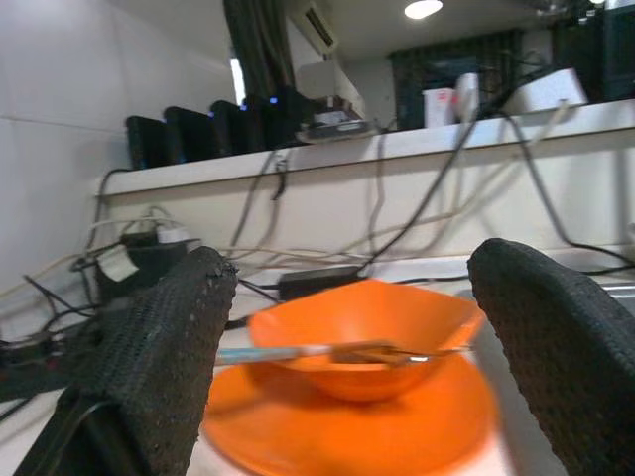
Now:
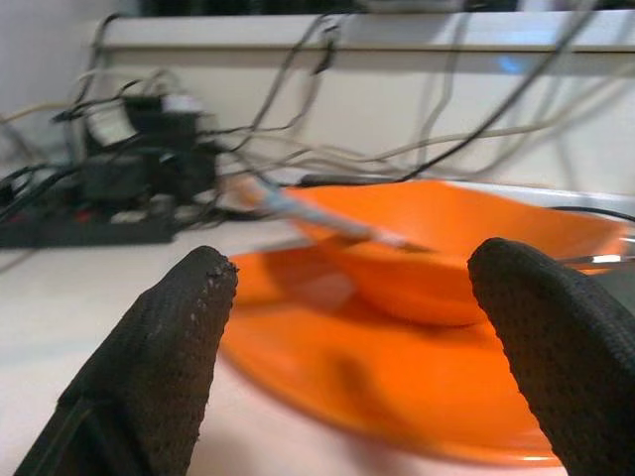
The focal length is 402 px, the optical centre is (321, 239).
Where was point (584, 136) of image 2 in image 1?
[498, 208]
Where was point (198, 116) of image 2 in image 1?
[187, 241]
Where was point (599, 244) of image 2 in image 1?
[464, 327]
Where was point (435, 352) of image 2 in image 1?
[368, 423]
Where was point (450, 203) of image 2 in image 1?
[385, 296]
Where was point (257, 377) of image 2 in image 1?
[245, 463]
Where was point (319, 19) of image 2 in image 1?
[272, 154]
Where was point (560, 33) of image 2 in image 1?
[455, 140]
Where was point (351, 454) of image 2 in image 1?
out of view
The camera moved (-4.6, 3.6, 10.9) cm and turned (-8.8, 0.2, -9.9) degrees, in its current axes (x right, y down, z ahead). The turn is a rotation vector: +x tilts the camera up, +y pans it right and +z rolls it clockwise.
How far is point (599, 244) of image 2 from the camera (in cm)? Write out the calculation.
Match in image 1: (464, 327)
Lens distortion: small
With the camera's turn undone = (464, 327) rotated by (8.8, -0.2, 9.9) degrees = (447, 286)
Shift in x = 447 - 599 = -152 px
Pixels from centre = 447 - 321 = 126 px
Depth = (focal length × move right - pixels from centre × move ahead) / shift = (402 × (-4.6) - 126 × 10.9) / (-152) = (-1849.2 - 1373.4) / (-152) = -3222.6 / (-152) = 21.2 cm
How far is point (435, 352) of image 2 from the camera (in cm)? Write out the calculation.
Match in image 1: (368, 423)
Lens distortion: small
With the camera's turn undone = (368, 423) rotated by (8.8, -0.2, 9.9) degrees = (339, 358)
Shift in x = 339 - 435 = -96 px
Pixels from centre = 339 - 321 = 18 px
Depth = (focal length × move right - pixels from centre × move ahead) / shift = (402 × (-4.6) - 18 × 10.9) / (-96) = (-1849.2 - 196.2) / (-96) = -2045.4 / (-96) = 21.3 cm
